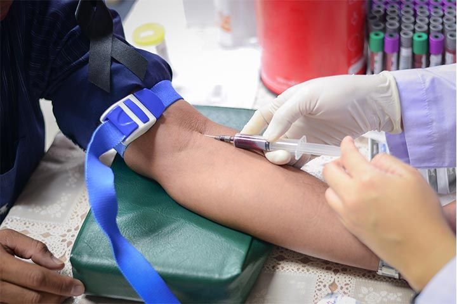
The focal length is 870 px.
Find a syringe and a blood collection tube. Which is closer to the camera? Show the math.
Syringe: pixel (280, 144), depth ≈ 98.8 cm
Blood collection tube: pixel (376, 51), depth ≈ 125.8 cm
Depths: 98.8 < 125.8
Closer to the camera: syringe
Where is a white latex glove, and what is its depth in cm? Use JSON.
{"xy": [329, 112], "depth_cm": 100.3}
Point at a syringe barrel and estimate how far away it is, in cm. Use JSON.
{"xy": [251, 142], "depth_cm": 99.1}
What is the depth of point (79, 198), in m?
1.113
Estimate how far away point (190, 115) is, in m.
1.043
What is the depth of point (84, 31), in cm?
104.3
